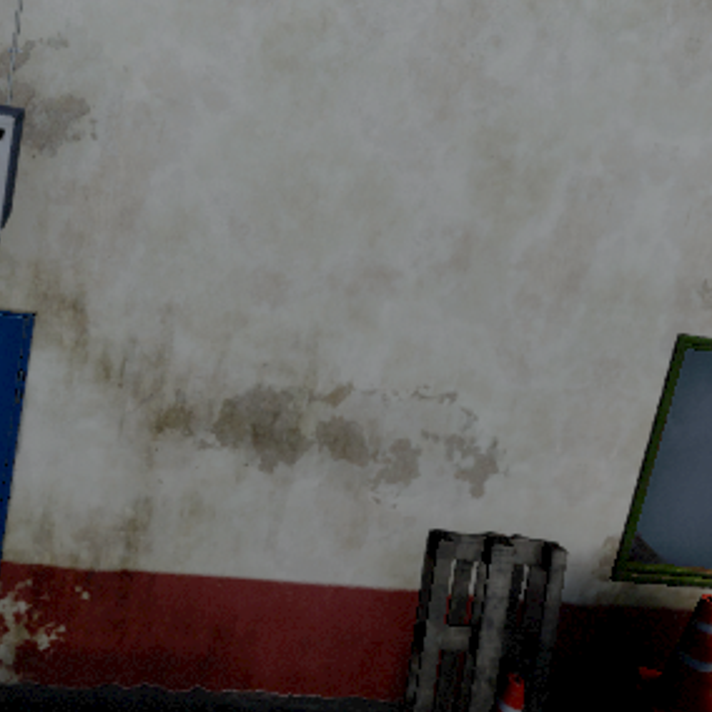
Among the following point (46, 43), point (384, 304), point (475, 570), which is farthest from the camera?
point (475, 570)

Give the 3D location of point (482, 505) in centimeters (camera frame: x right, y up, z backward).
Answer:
(70, -82, -513)

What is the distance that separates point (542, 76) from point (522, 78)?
0.11 metres

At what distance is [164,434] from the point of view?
4426mm

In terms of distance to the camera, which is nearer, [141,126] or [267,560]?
[141,126]

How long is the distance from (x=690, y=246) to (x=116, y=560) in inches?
144

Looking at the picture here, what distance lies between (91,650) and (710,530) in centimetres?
382

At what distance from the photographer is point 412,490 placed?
16.3 feet

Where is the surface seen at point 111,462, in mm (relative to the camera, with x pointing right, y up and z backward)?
(-1330, -561, -4406)

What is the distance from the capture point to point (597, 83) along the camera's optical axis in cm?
431

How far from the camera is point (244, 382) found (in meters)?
4.43

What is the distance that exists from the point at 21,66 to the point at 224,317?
1.65 meters

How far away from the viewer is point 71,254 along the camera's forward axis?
391 cm

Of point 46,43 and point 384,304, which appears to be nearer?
point 46,43

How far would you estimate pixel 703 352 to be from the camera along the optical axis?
205 inches

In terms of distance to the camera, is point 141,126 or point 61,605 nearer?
point 141,126

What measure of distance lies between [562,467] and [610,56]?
2.38 metres

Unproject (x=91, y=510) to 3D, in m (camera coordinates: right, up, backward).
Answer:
(-1.45, -0.82, -4.48)

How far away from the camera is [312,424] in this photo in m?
4.64

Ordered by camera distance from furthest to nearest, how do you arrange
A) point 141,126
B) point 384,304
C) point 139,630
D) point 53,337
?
1. point 139,630
2. point 384,304
3. point 53,337
4. point 141,126

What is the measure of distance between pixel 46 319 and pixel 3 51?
54.0 inches

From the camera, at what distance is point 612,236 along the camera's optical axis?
468 centimetres

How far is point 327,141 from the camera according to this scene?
4035mm
